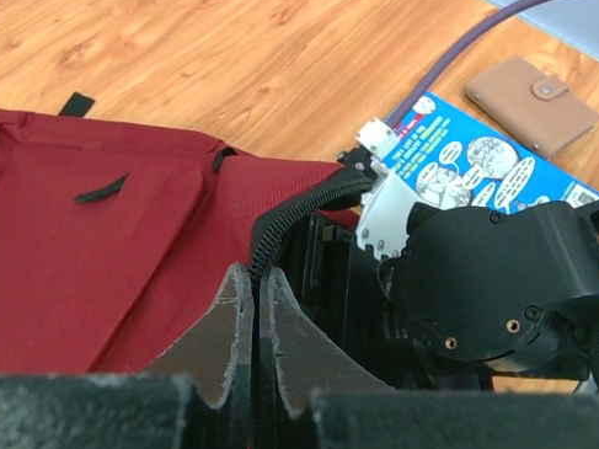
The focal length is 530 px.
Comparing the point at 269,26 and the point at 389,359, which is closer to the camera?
the point at 389,359

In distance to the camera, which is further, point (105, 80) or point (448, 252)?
point (105, 80)

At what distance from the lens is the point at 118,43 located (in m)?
0.552

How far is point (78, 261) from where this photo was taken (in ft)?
1.219

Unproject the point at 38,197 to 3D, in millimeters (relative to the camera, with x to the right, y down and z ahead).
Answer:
(-199, -21, 391)

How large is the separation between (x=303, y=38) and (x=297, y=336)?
0.520 m

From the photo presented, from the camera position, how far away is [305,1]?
593mm

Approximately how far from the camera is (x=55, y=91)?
519 millimetres

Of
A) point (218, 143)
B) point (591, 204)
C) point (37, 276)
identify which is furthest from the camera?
point (218, 143)

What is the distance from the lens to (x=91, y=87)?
0.523 m

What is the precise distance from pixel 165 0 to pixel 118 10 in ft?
0.175

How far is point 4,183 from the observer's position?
0.394 meters

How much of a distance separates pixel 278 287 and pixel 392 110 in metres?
0.398

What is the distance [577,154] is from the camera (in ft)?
1.680

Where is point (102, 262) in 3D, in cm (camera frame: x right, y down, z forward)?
(-14.1, 2.7, 37.1)

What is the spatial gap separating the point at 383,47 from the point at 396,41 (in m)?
0.018

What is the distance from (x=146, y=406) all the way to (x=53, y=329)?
0.363 metres

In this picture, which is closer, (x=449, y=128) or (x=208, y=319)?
(x=208, y=319)

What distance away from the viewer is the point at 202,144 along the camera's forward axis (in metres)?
0.433

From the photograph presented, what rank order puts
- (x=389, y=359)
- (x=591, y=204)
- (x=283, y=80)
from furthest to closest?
(x=283, y=80)
(x=591, y=204)
(x=389, y=359)

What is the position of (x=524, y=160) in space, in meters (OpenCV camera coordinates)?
(0.196, -0.056, 0.478)

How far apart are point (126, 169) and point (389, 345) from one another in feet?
0.951

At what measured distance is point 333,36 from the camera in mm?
570
